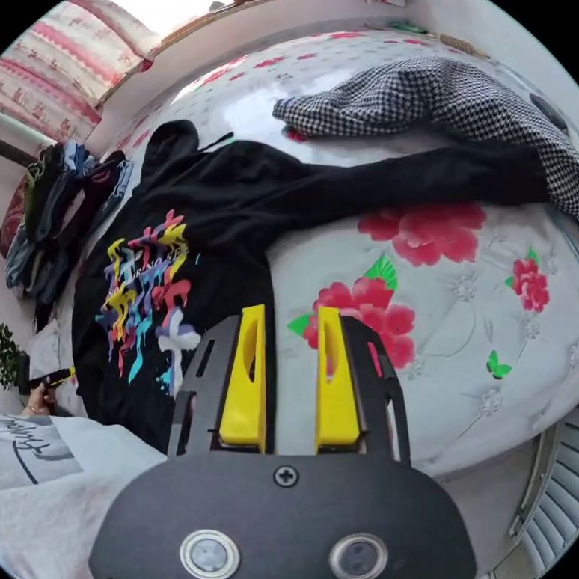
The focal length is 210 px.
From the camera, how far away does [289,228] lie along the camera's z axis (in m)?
0.28

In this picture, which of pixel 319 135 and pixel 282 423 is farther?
pixel 319 135

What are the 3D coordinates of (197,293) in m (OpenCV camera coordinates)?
(-0.132, 0.004, 0.283)

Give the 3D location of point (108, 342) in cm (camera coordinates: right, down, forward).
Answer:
(-40.6, 10.8, 35.3)

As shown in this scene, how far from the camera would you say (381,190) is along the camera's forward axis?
0.21 metres

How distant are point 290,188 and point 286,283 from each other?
0.409 feet

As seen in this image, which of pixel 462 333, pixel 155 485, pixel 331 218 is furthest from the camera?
pixel 331 218

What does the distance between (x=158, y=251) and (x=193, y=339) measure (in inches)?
7.49

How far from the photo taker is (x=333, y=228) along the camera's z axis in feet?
0.85

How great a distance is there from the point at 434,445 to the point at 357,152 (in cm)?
39.6

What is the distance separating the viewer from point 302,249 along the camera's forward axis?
0.26 meters

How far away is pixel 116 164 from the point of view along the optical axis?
558mm

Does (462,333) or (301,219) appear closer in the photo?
(462,333)

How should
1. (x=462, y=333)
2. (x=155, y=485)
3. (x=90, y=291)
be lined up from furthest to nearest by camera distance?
(x=90, y=291)
(x=462, y=333)
(x=155, y=485)

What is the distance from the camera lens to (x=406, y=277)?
21.3 cm

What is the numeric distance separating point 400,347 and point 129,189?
2.692 feet

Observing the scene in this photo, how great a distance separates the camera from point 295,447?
0.19 metres

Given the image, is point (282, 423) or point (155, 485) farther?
point (282, 423)

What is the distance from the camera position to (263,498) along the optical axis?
3.3cm

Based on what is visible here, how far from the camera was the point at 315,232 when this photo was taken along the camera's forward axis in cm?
26.4

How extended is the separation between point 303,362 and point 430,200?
0.24 m

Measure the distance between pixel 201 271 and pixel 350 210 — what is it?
0.22 metres

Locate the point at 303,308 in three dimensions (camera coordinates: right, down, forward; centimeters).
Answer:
(1.6, 2.2, 23.9)
